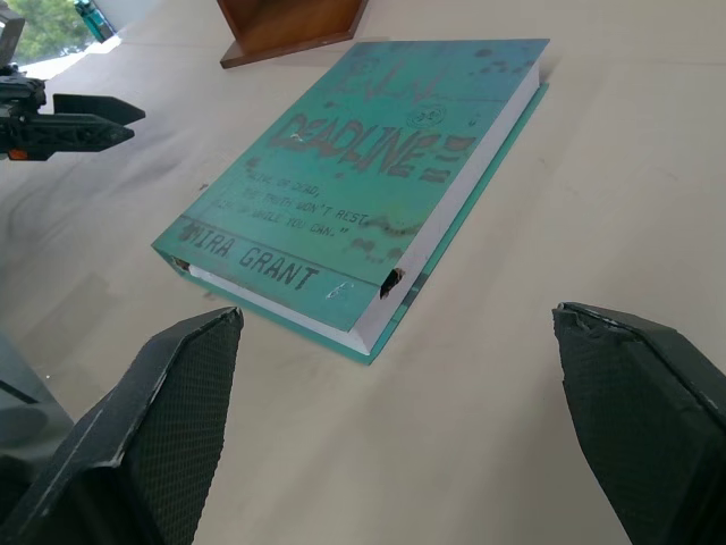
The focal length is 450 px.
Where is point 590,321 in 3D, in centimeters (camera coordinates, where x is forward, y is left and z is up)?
(8.4, -4.5, -0.9)

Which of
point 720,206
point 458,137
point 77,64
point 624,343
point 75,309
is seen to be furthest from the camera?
point 77,64

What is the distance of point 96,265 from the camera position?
0.358m

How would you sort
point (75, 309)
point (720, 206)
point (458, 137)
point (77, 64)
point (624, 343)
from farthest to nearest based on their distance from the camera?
point (77, 64) → point (75, 309) → point (458, 137) → point (720, 206) → point (624, 343)

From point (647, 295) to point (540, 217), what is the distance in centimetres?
6.4

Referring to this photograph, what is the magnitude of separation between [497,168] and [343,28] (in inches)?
10.64

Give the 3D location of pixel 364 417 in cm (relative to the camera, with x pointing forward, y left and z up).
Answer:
(20.0, -0.4, -6.5)

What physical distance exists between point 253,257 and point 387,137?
10.9cm

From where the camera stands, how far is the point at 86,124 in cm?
37.4

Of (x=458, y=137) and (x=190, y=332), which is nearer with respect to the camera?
(x=190, y=332)

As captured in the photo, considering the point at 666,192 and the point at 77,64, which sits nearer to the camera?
the point at 666,192

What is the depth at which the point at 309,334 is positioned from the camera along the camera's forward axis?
24.0cm

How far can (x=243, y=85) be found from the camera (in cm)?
46.0

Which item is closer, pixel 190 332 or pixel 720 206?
pixel 190 332

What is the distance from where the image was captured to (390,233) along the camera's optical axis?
0.727ft

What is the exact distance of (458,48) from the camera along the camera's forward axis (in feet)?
1.012

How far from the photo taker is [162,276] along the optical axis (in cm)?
32.0

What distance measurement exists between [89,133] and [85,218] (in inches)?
3.12

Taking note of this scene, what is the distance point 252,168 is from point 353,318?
0.521 ft

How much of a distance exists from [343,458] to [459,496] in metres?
0.053

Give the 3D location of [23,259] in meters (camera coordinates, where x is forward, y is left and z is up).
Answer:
(0.408, 0.307, 0.013)

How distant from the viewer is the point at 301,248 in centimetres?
23.9

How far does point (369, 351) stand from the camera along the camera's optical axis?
0.216m
